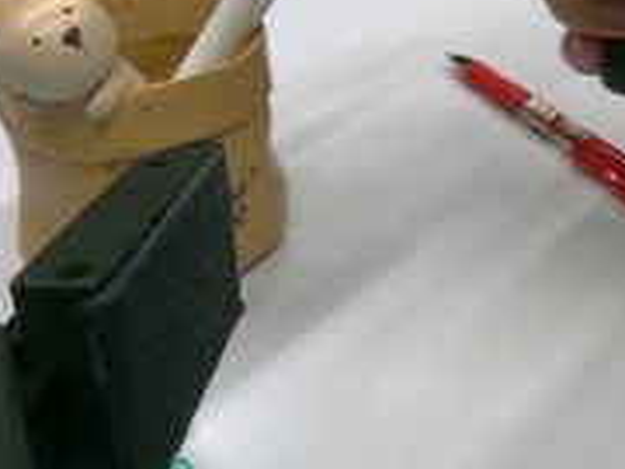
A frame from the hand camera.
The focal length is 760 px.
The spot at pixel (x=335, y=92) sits 351 mm from the camera.
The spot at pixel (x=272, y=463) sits 202 mm from the camera.
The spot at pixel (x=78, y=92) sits 190 mm from the camera.
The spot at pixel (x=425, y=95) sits 344 mm from the camera.
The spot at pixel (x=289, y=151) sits 316 mm from the camera.
